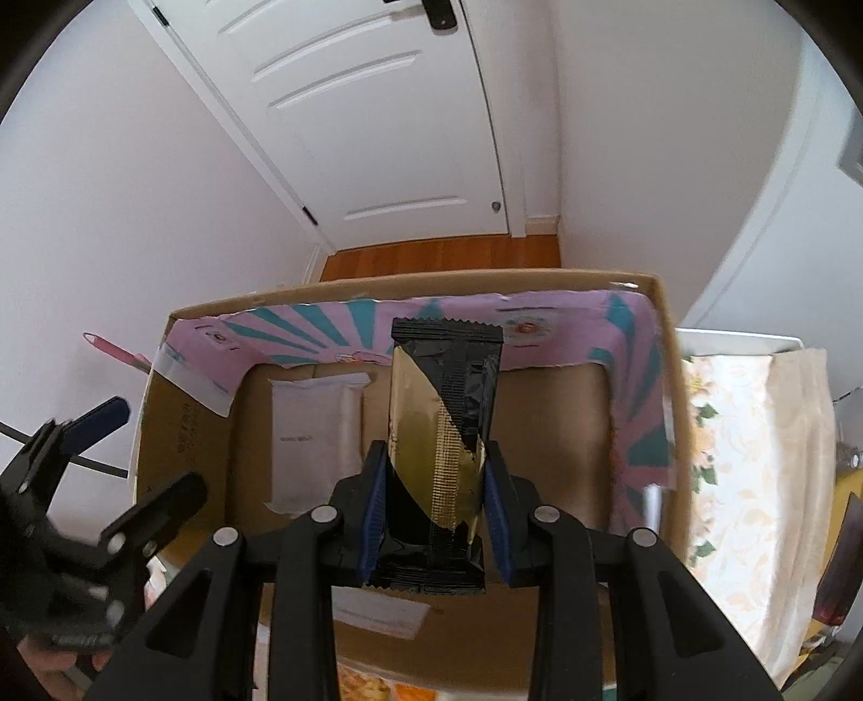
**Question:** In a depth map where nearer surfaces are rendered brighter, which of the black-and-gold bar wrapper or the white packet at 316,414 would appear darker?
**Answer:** the white packet

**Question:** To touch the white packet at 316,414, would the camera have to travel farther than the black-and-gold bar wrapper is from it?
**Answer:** yes

